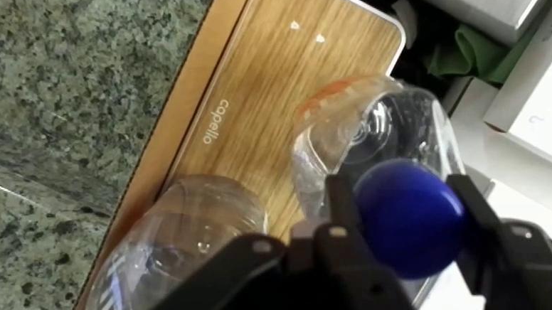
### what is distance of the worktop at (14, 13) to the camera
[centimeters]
47.7

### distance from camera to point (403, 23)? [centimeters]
35.3

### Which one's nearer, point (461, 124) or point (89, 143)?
point (461, 124)

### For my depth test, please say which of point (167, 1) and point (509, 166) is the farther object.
point (167, 1)

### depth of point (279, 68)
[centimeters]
31.4

